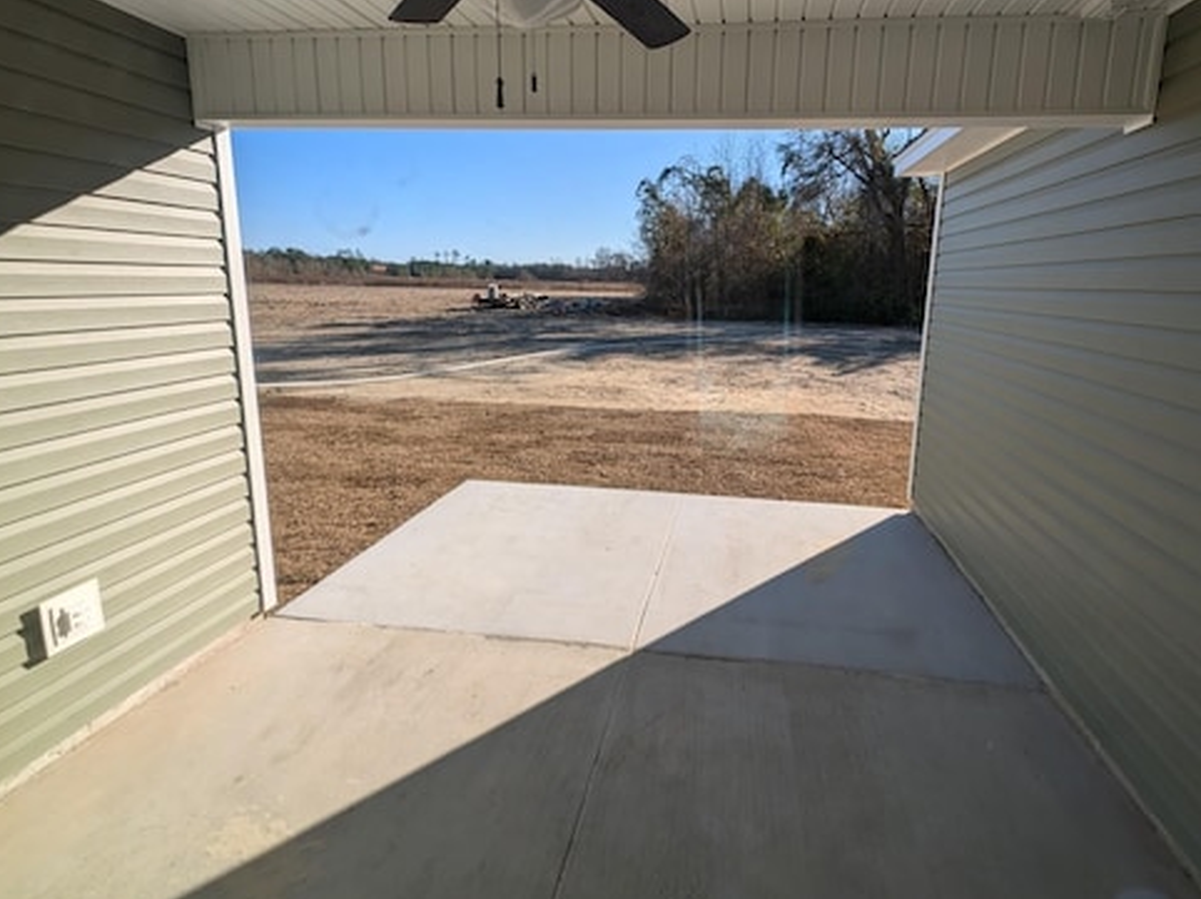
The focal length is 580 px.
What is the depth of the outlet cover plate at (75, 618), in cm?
179.5
